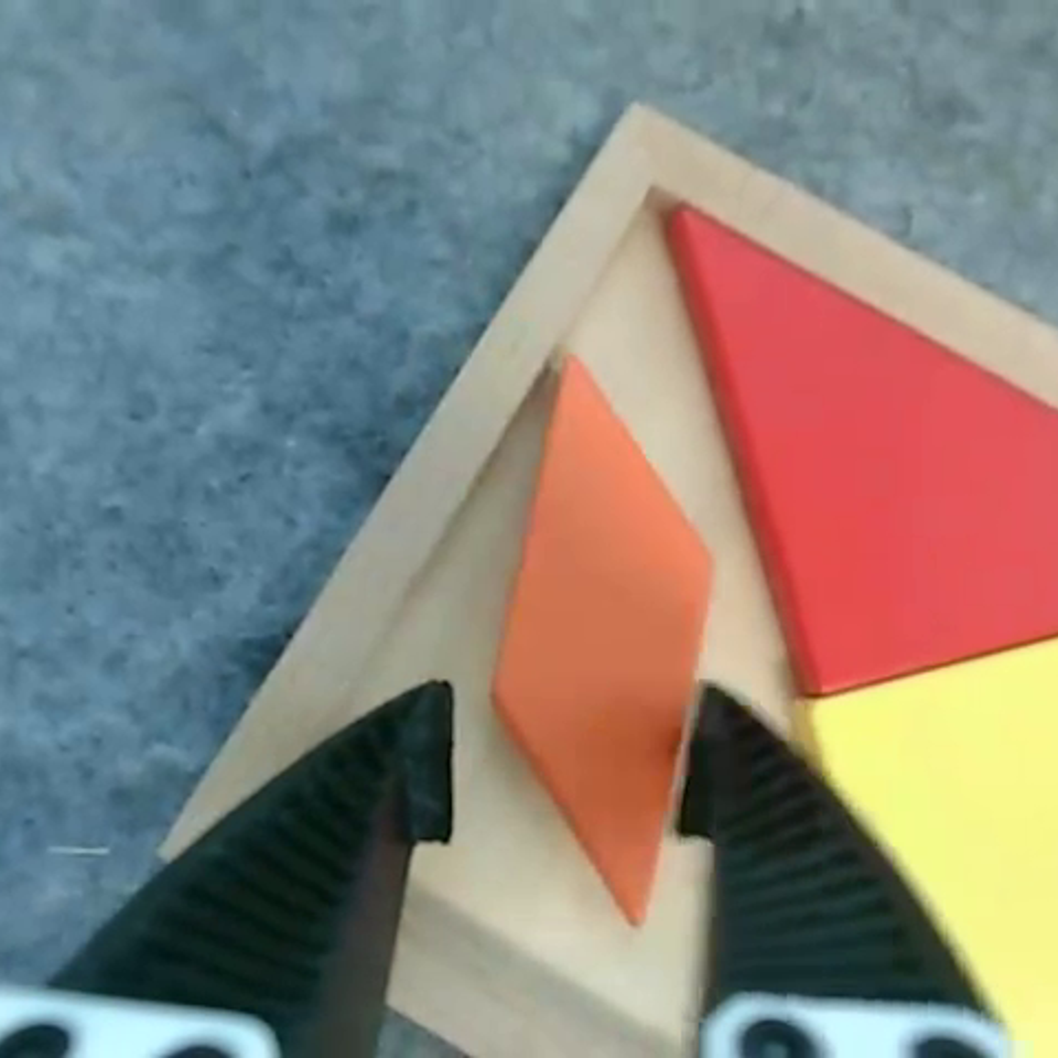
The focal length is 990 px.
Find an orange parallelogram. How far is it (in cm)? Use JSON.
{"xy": [607, 640], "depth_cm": 12.9}
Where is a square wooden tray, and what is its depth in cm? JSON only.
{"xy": [417, 519], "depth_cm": 13.4}
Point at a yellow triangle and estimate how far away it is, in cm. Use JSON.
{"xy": [999, 814], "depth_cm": 12.7}
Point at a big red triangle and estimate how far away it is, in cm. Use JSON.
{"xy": [924, 530], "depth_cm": 13.1}
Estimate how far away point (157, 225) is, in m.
0.148
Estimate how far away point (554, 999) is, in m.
0.127
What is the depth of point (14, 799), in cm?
13.7
